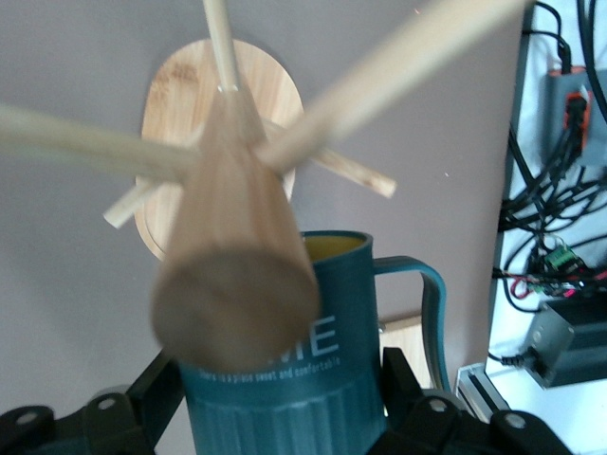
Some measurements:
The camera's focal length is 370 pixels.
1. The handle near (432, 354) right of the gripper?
Yes.
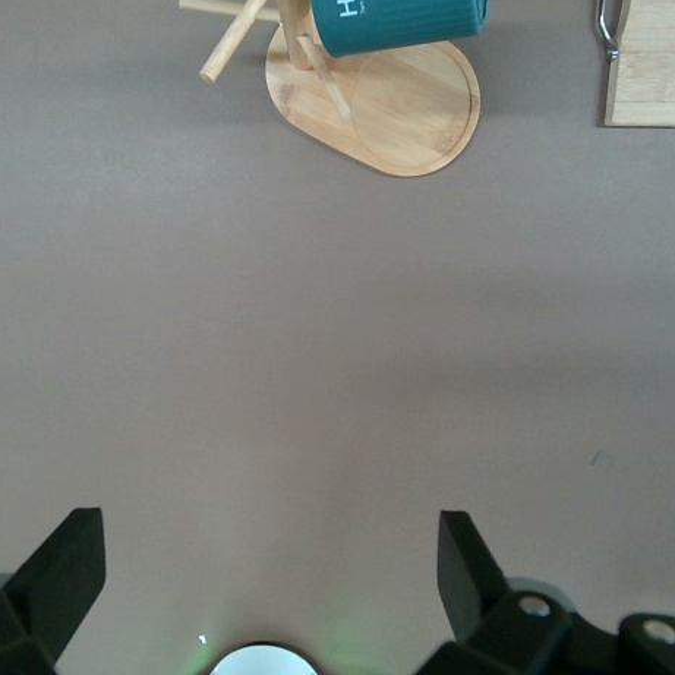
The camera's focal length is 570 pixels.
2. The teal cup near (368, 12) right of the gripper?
Yes.
